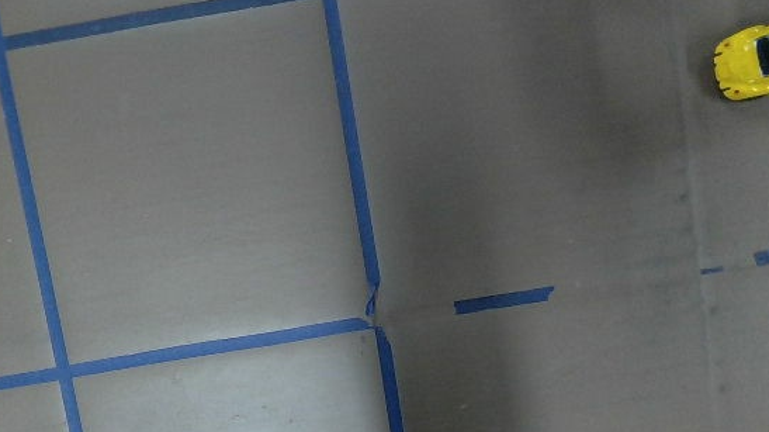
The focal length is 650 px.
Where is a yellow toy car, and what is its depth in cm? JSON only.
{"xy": [754, 58], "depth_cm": 43.0}
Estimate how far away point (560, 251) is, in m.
0.480
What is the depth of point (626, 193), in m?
0.476
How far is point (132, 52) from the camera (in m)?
0.468
